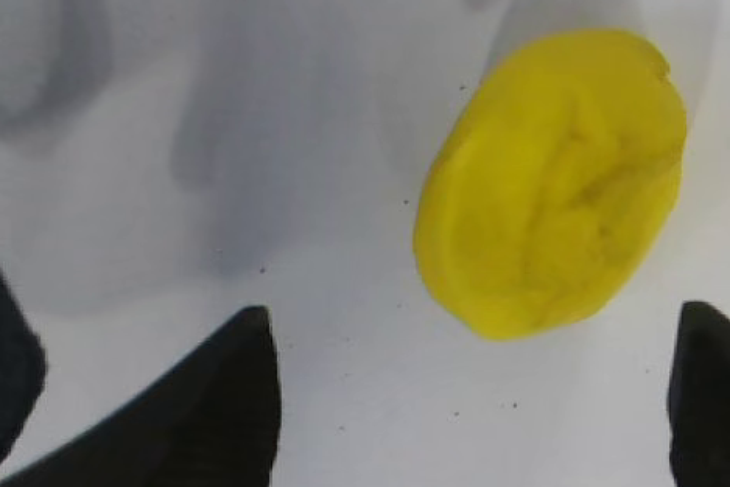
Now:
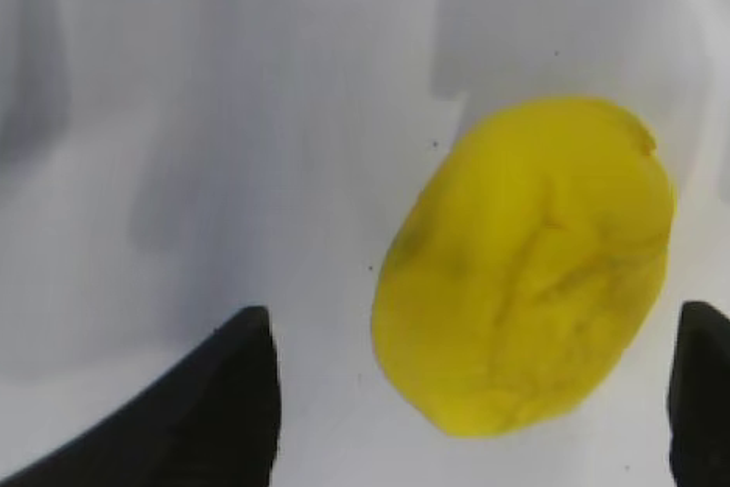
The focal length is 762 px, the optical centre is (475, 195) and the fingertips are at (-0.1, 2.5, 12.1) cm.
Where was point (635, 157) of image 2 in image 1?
[651, 79]
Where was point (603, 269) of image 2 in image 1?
[624, 177]
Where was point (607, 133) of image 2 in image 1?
[627, 55]
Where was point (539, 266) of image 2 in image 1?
[566, 175]
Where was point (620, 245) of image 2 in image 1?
[639, 155]
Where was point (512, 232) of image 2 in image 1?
[540, 146]
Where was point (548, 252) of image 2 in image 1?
[574, 163]
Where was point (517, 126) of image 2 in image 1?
[545, 53]
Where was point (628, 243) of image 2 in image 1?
[646, 154]
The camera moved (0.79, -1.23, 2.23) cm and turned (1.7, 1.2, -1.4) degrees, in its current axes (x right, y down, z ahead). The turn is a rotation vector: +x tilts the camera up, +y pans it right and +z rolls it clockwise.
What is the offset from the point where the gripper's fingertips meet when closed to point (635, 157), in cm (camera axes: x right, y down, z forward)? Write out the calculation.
Same point in image 1: (651, 79)
Lens distortion: small
With the camera's turn undone = (651, 79) rotated by (-1.7, -1.2, 1.4) degrees = (636, 107)
Disparity in y = 107 - 157 = -50 px
Pixels from centre = 107 - 195 = -88 px
Depth = (focal length × move down - pixels from centre × move ahead) / disparity = (762 × (-1.23) - (-88) × 2.23) / (-50) = (-937.26 - (-196.24)) / (-50) = -741.02 / (-50) = 14.8 cm
Right of the camera = (x - centre x) × depth / focal length = (635 - 475) × 14.8 / 762 = 3.1 cm
Down from the camera = (y - centre y) × depth / focal length = (157 - 195) × 14.8 / 762 = -0.7 cm
From the fingertips = (right, down, depth) - fingertips = (3.1, -0.7, 14.8) - (-0.1, 2.5, 12.1) = (3.2, -3.2, 2.7) cm
Is that point where the fingertips would close? no
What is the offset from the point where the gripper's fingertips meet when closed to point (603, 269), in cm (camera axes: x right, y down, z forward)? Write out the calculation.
Same point in image 1: (624, 177)
Lens distortion: small
With the camera's turn undone = (624, 177) rotated by (-1.7, -1.2, 1.4) degrees = (608, 203)
Disparity in y = 203 - 269 = -66 px
Pixels from centre = 203 - 195 = 8 px
Depth = (focal length × move down - pixels from centre × move ahead) / disparity = (762 × (-1.23) - 8 × 2.23) / (-66) = (-937.26 - 17.84) / (-66) = -955.1 / (-66) = 14.5 cm
Right of the camera = (x - centre x) × depth / focal length = (603 - 475) × 14.5 / 762 = 2.4 cm
Down from the camera = (y - centre y) × depth / focal length = (269 - 195) × 14.5 / 762 = 1.4 cm
From the fingertips = (right, down, depth) - fingertips = (2.4, 1.4, 14.5) - (-0.1, 2.5, 12.1) = (2.5, -1.1, 2.4) cm
Is that point where the fingertips would close? no
